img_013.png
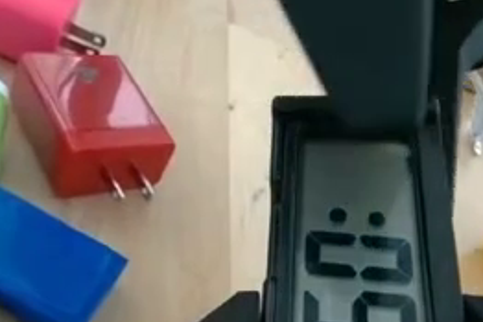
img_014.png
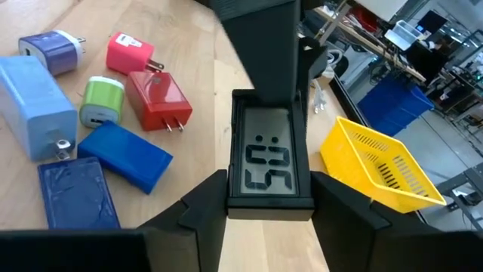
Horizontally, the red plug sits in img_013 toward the left.
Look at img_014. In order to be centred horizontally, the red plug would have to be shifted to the right.
